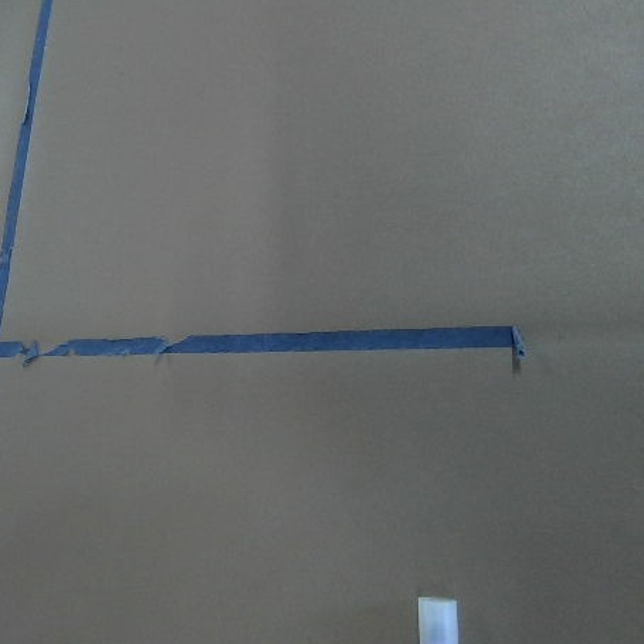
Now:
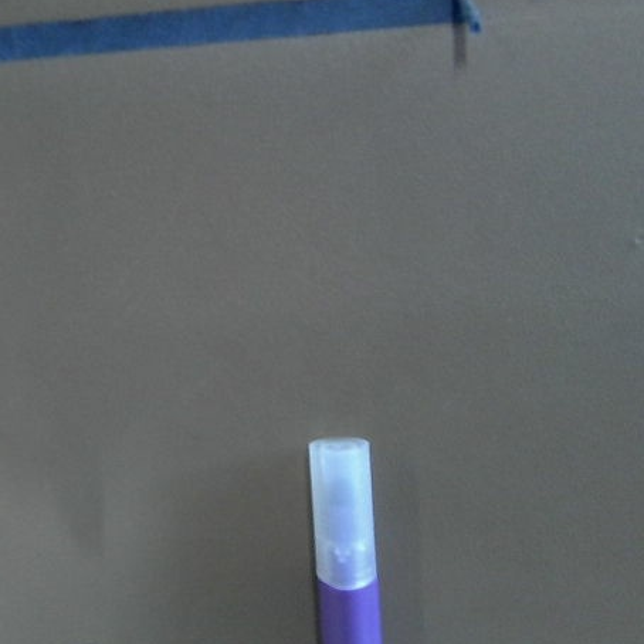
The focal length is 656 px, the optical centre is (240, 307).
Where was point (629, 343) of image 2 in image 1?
[633, 555]
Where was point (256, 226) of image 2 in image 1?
[392, 455]
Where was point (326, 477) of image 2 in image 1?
[428, 619]
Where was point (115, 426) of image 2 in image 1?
[300, 569]
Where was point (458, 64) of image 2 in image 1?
[515, 371]
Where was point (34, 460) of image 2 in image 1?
[251, 584]
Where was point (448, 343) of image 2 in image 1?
[511, 541]
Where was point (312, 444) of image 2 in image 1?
[420, 598]
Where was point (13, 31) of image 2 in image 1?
[265, 337]
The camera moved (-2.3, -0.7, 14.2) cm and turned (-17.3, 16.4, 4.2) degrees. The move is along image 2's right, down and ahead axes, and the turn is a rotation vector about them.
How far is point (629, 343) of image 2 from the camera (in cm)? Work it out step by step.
Match in image 1: (633, 555)
Lens distortion: small
With the camera's turn undone = (633, 555) rotated by (17.3, -16.4, -4.2) degrees = (403, 312)
Disparity in x = 403 - 629 = -226 px
Pixels from centre = 403 - 240 = 163 px
Depth = (focal length * move right - pixels from centre * move ahead) / disparity = (656 * (-2.3) - 163 * 14.2) / (-226) = (-1508.8 - 2314.6) / (-226) = -3823.4 / (-226) = 16.9 cm
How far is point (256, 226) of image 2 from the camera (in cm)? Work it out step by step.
Match in image 1: (392, 455)
Lens distortion: small
With the camera's turn undone = (392, 455) rotated by (17.3, -16.4, -4.2) degrees = (202, 248)
Disparity in x = 202 - 256 = -54 px
Pixels from centre = 202 - 240 = -38 px
Depth = (focal length * move right - pixels from centre * move ahead) / disparity = (656 * (-2.3) - (-38) * 14.2) / (-54) = (-1508.8 - (-539.6)) / (-54) = -969.2 / (-54) = 17.9 cm
